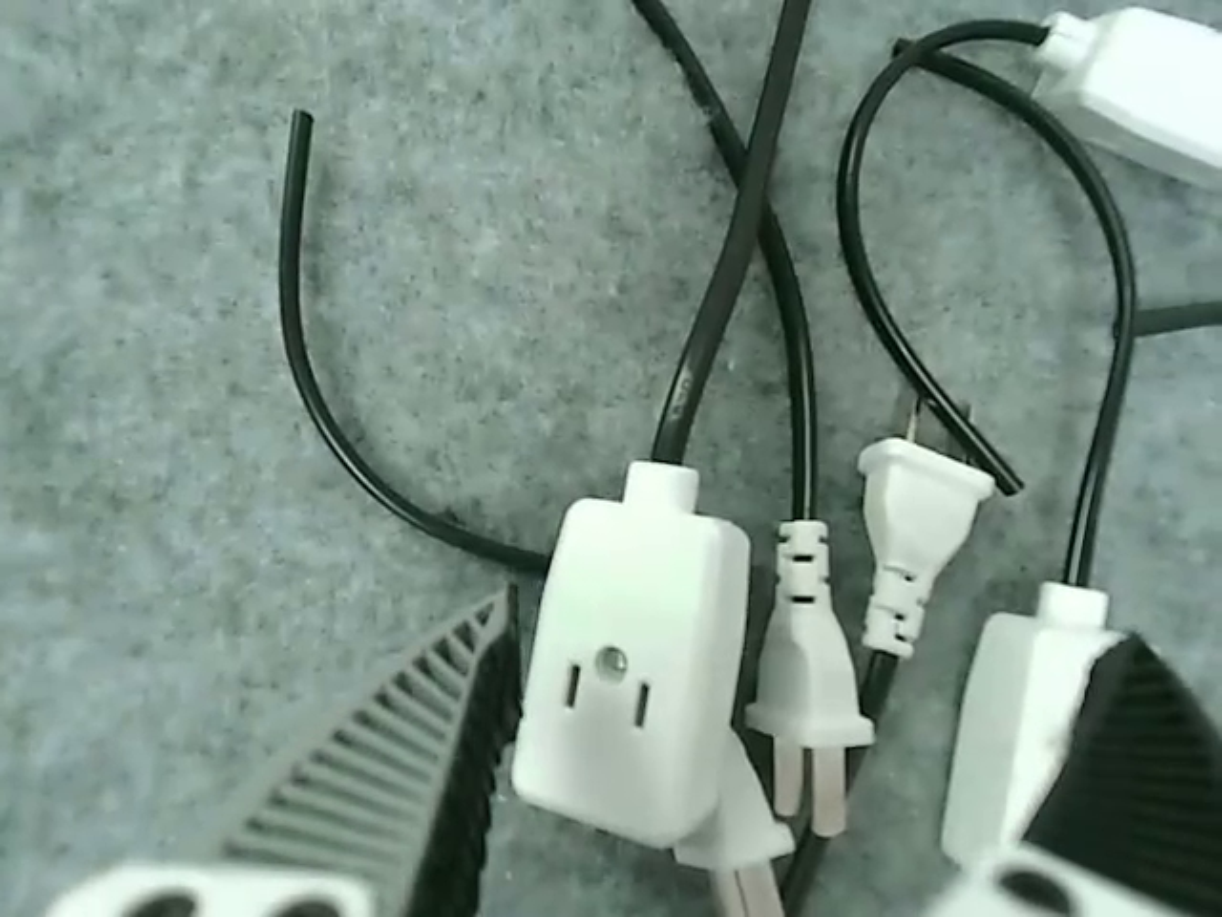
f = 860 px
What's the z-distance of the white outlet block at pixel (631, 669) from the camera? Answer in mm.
120 mm.
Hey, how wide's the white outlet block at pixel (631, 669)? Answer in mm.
30 mm.
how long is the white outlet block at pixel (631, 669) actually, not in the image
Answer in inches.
2.0 in.
